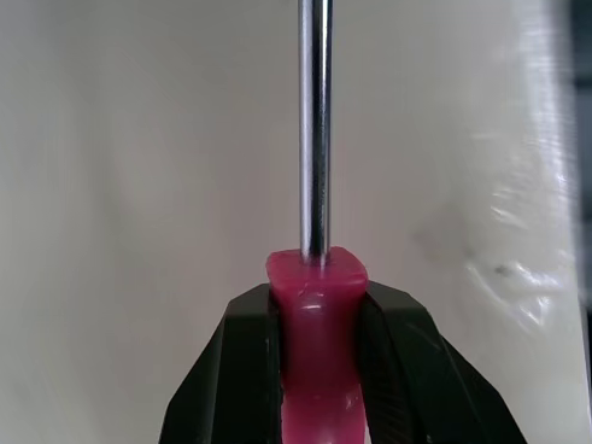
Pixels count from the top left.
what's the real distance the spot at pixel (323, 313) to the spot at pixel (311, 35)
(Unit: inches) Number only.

2

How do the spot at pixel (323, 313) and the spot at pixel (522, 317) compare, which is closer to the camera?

spot at pixel (323, 313)

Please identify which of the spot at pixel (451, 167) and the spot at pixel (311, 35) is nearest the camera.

spot at pixel (311, 35)

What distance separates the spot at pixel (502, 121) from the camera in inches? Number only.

4

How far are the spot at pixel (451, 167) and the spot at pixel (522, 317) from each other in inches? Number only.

2

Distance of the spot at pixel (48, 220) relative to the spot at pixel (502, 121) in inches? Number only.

4

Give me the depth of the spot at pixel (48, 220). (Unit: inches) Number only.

5

